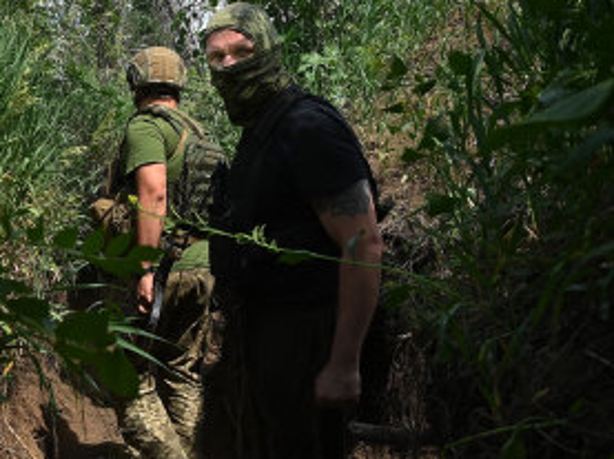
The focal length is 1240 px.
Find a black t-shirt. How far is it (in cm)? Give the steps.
Pixel: (289, 200)
Endpoints: (267, 300), (311, 96)
Size in the image = sqrt((311 - 267)^2 + (300 - 96)^2) = 209 px
Real size ≈ 55.9 cm
Depth = focal length * real size / size in the image = 1240 * 55.9 / 209 = 331.7 cm
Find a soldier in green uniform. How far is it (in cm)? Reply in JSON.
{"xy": [180, 291], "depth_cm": 460.8}
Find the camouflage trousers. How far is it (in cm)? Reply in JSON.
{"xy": [171, 393], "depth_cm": 484.6}
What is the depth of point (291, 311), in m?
3.34
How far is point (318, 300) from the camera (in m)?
3.33
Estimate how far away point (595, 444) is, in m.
2.11
